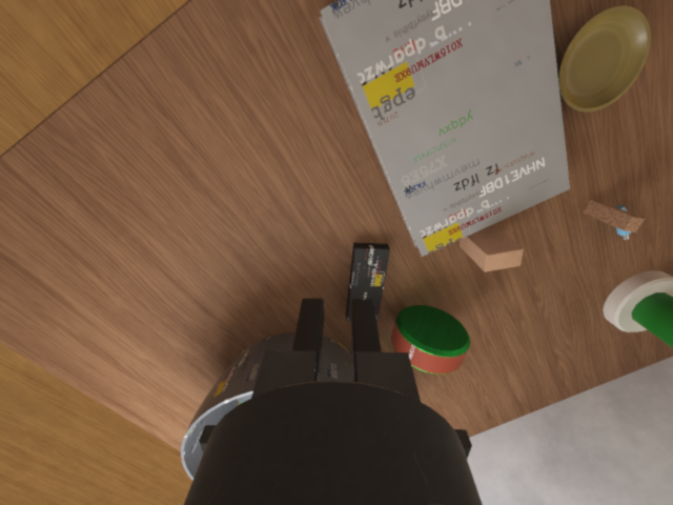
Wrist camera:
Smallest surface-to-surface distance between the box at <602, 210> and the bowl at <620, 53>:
4.0 in
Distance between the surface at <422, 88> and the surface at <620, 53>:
7.3 in
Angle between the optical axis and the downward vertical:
28 deg
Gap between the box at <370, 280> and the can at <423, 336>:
0.8 in
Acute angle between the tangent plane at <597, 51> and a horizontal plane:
0 deg
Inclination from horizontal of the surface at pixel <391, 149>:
0 deg
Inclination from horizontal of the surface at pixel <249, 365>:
75 deg
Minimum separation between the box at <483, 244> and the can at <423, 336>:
3.3 in
